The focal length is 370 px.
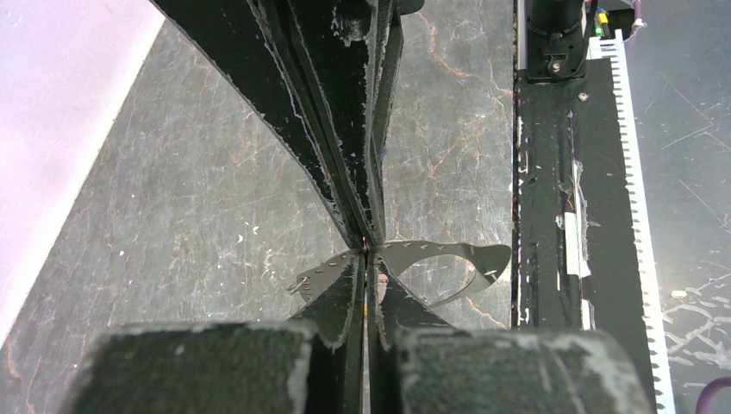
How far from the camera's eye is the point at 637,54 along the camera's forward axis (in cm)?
46.6

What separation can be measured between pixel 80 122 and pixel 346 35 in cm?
79.4

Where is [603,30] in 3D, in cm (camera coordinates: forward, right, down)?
(49.7, 31.3, -23.9)

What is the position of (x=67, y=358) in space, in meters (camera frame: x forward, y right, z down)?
(0.504, -0.415, 0.205)

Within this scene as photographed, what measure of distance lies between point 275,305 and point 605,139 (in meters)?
0.439

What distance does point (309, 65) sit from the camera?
3.22 inches

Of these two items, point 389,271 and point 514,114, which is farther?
point 514,114

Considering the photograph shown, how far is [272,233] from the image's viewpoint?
0.500 m

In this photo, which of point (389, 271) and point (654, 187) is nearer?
point (389, 271)

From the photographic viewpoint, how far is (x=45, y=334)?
1.740 ft

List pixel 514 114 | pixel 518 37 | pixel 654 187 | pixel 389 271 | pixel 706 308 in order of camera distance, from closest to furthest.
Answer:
pixel 389 271 → pixel 706 308 → pixel 654 187 → pixel 514 114 → pixel 518 37

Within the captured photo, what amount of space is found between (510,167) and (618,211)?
122mm

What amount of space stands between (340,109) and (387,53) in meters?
0.050

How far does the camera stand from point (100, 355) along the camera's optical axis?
3.2cm

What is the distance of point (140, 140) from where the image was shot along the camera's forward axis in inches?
25.64

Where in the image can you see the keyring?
[431, 257]

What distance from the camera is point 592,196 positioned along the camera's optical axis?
409mm

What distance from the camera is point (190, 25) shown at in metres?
0.074
